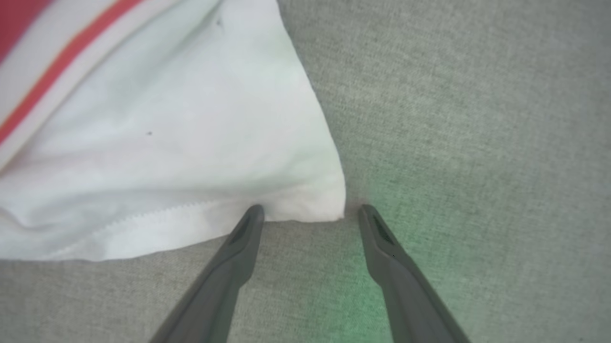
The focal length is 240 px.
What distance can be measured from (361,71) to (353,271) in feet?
0.347

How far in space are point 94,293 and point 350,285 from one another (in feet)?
0.451

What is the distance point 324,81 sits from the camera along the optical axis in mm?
117

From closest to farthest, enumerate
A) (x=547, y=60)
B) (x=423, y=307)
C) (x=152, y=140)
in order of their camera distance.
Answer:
(x=423, y=307) < (x=152, y=140) < (x=547, y=60)

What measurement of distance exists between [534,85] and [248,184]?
6.70 inches

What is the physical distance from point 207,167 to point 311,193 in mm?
49

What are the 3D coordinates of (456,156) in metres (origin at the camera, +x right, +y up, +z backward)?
(0.083, 0.007, -0.128)

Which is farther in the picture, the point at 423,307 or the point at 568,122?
the point at 568,122

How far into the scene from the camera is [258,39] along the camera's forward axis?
99 millimetres

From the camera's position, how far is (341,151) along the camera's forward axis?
120mm

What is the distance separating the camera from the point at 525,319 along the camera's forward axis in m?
0.143

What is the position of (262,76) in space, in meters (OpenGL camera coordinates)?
(-0.018, 0.040, -0.102)

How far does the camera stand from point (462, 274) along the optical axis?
0.135 metres

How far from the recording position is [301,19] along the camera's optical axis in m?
0.115

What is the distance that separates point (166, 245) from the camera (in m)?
0.115

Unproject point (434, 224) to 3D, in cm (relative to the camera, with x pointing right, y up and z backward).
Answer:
(7.2, -3.0, -12.9)

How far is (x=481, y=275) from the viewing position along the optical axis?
5.39 inches

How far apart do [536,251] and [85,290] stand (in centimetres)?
26.3

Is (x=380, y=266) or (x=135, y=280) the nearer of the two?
(x=380, y=266)

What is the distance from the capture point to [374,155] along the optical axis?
123 millimetres

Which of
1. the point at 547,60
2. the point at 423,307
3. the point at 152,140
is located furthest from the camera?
the point at 547,60

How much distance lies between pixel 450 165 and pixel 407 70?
0.184 ft

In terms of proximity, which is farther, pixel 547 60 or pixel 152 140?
pixel 547 60
